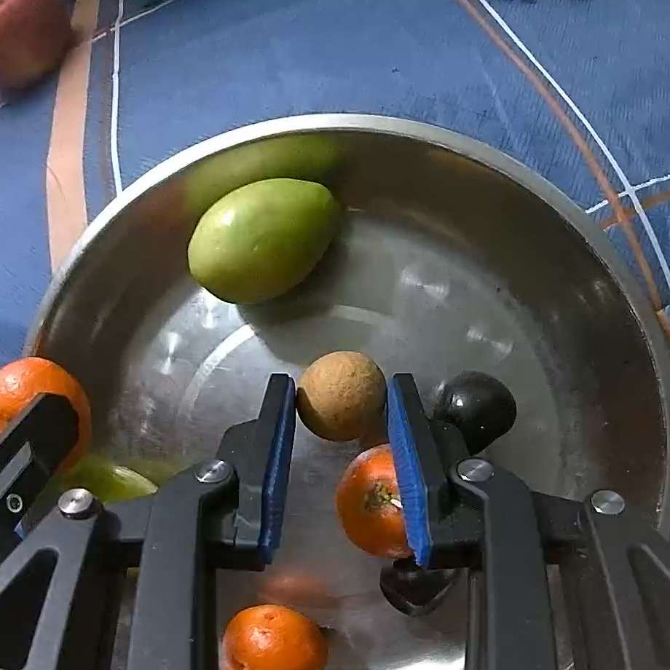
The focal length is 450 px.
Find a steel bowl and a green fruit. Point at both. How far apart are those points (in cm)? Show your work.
Steel bowl: at (461, 263), depth ≈ 15.6 cm
Green fruit: at (258, 240), depth ≈ 13.9 cm
Offset in the image plane ≈ 6.9 cm
Depth offset = 15.6 − 13.9 = 1.7 cm
Distance = √(offset in the image plane² + depth offset²) = √(6.9² + 1.7²) = 7.1 cm
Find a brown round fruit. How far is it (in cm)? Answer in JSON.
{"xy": [344, 384], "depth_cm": 11.8}
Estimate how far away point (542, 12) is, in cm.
18.8
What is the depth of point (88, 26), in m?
0.24
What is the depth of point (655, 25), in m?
0.18
